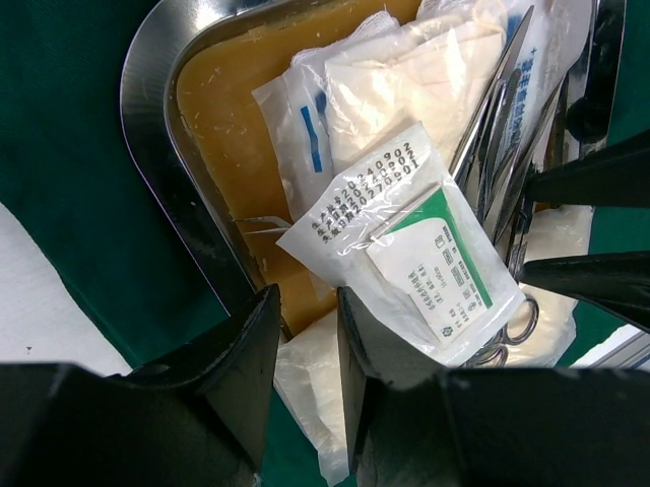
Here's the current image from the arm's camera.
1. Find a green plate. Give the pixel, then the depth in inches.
can't see any green plate
